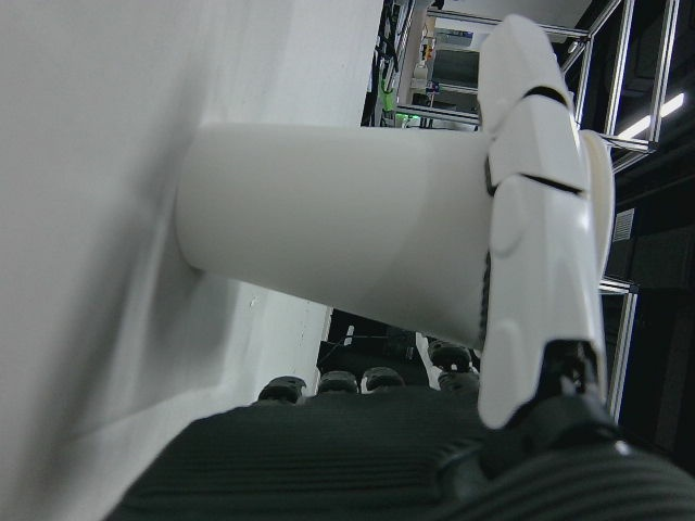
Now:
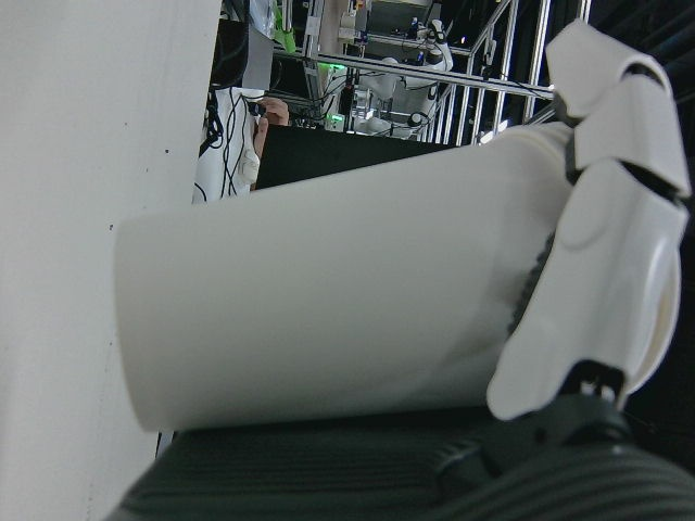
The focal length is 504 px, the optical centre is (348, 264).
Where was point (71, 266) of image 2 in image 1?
[286, 314]
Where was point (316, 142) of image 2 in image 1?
hidden
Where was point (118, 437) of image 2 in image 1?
hidden
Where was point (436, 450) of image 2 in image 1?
on the gripper
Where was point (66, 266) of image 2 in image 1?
[285, 314]
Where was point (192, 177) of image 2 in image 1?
hidden
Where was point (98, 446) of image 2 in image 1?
hidden
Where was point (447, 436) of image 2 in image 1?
on the gripper
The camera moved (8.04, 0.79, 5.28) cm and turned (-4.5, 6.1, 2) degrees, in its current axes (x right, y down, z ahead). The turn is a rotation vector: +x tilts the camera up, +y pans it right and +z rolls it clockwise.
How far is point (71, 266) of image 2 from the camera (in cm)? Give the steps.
Same point in image 1: (286, 314)
Lens distortion: small
Corrected for the turn = (286, 314) rotated by (4.5, -6.1, -2) degrees = (232, 278)
Shift in x = 232 − 71 = 161 px
Pixels from centre = 232 − 348 = -116 px
Depth = (focal length × move right − pixels from centre × move ahead) / shift = (504 × 8.04 − (-116) × 5.28) / 161 = (4052.16 − (-612.48)) / 161 = 4664.64 / 161 = 29.0 cm
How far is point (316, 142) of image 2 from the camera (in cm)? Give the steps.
Same point in image 1: hidden, so can't triangulate
Depth by eye ≈ 68.5 cm
